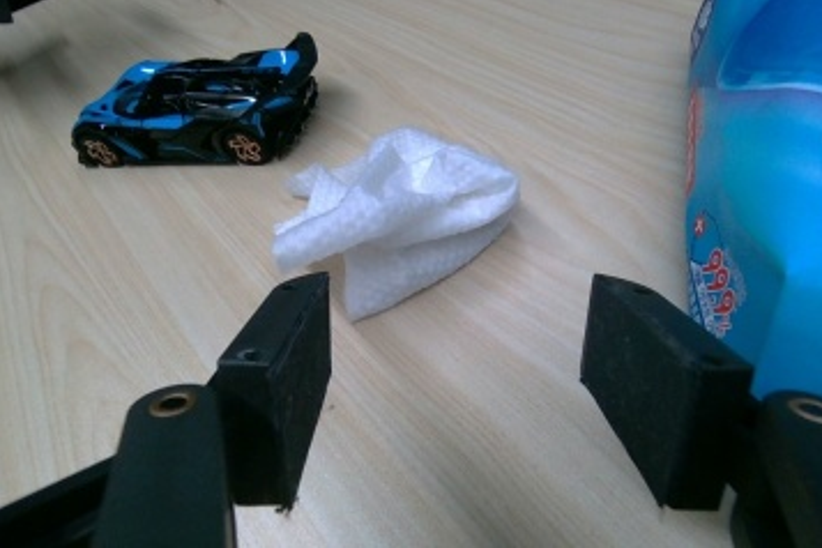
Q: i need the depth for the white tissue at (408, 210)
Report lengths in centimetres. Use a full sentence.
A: The estimated depth of the white tissue at (408, 210) from the camera is 16.2cm.
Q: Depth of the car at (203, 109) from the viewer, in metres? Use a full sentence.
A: The car at (203, 109) is at a depth of 0.243m.
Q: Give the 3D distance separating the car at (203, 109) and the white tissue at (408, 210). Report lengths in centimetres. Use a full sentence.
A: In the real scene, the car at (203, 109) and the white tissue at (408, 210) are separated by 14.2cm, point to point.
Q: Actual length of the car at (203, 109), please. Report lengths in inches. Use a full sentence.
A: From one end to the other, the car at (203, 109) is roughly 5.1in.
